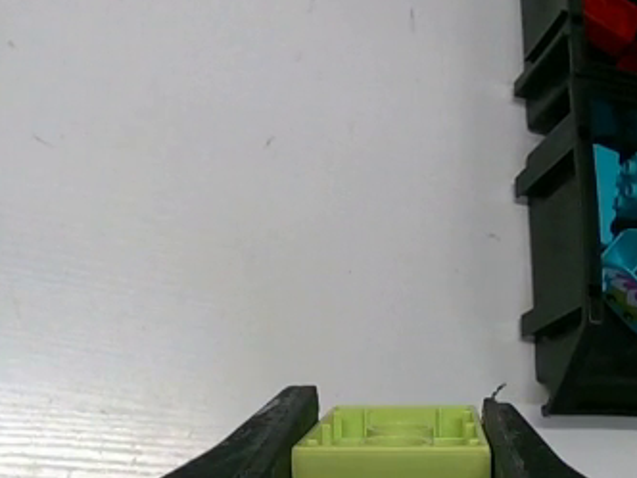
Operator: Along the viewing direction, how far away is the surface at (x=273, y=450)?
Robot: Roughly 110 mm.
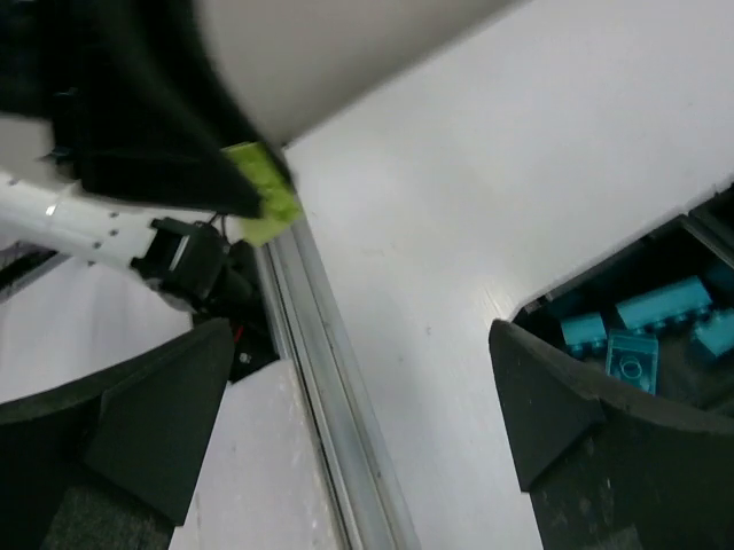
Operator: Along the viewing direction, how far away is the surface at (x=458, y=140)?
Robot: Roughly 565 mm.
